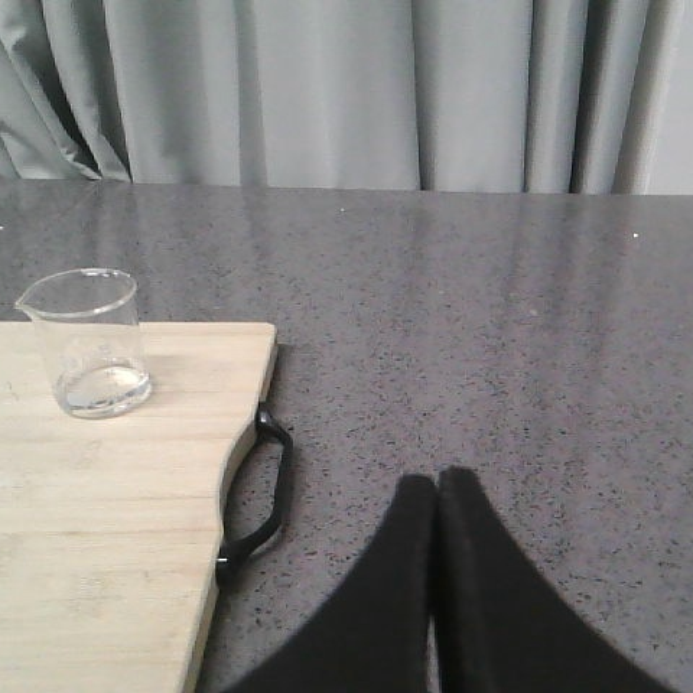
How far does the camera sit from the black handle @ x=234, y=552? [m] about 0.289 metres
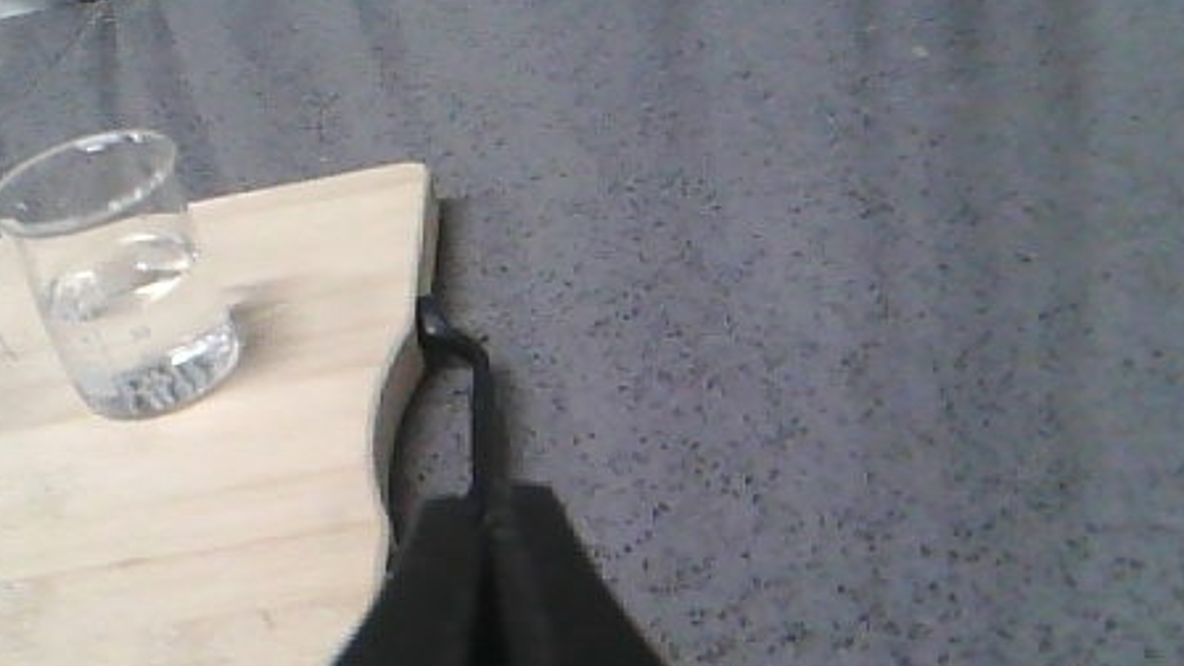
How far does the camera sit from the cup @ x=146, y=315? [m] about 0.332 metres
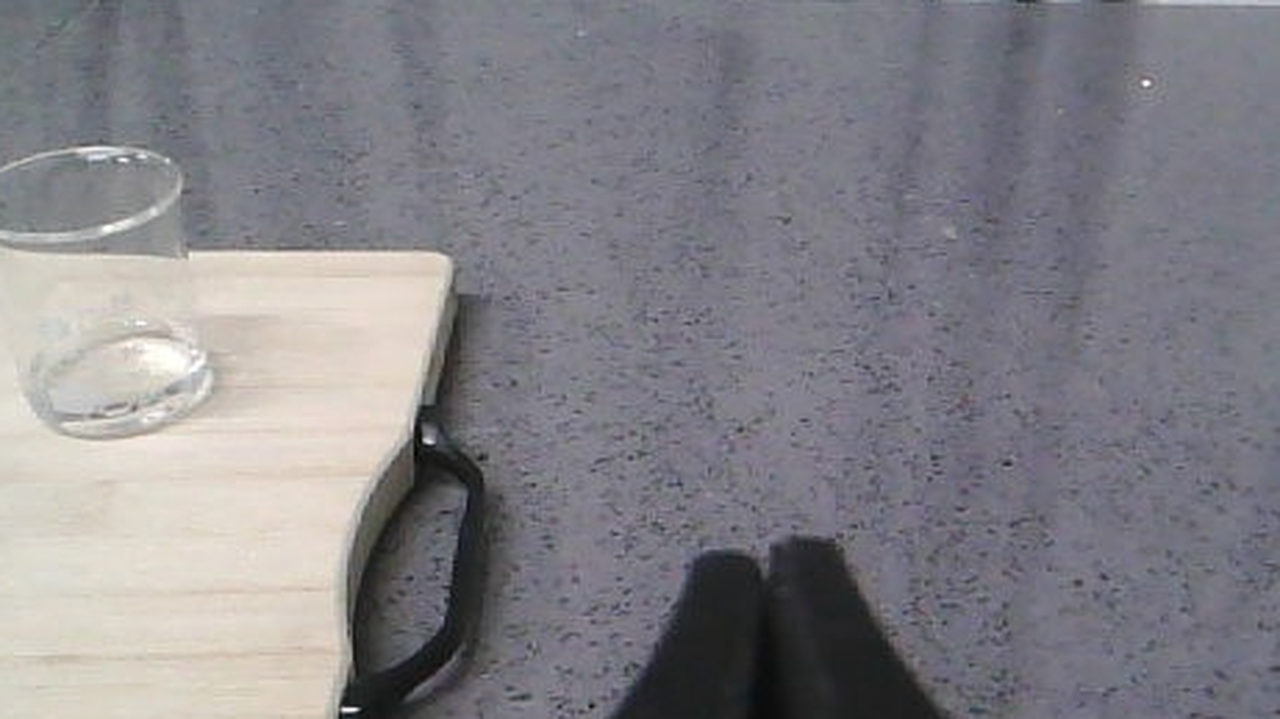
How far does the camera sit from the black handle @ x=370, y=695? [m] about 0.287 metres
